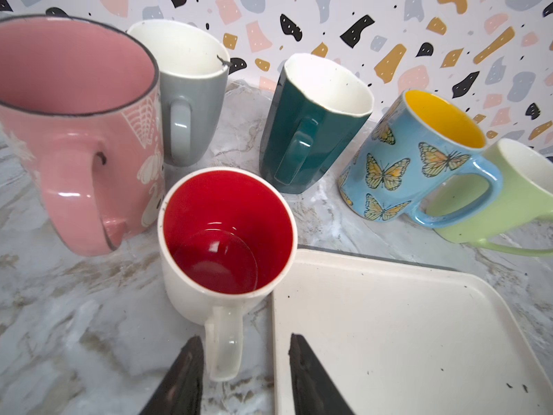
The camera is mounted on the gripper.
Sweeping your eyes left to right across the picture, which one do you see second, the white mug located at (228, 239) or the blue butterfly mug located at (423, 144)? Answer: the blue butterfly mug
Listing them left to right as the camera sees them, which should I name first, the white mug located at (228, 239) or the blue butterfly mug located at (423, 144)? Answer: the white mug
